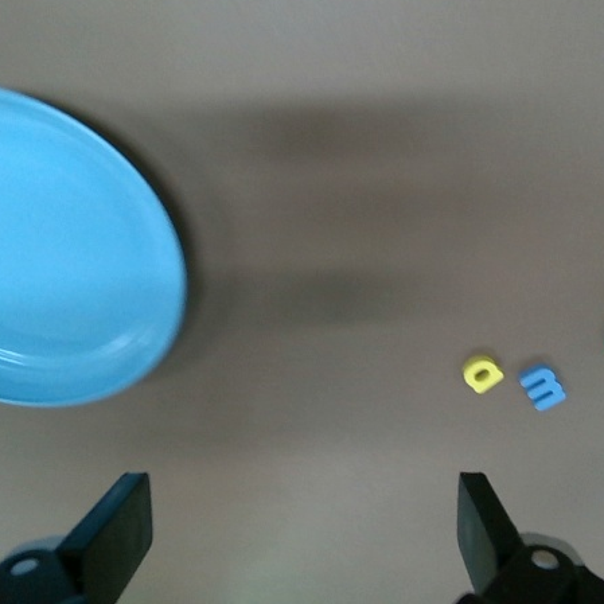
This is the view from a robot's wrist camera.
how far away is the blue plate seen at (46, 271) from the camera in this shot
Use a full sentence. Answer: In camera coordinates, the blue plate has a depth of 12.6 in.
If I want the jaws centered on the blue plate vertically in the wrist view, how far up or down do I go? Use a full sentence. Answer: From the hand camera's perspective, the blue plate is offset from the gripper centerline by 2.3 in up.
Which way to the blue plate from the tool tip, left or right? Use a full sentence. Answer: The lateral correction needed for the blue plate is to the left.
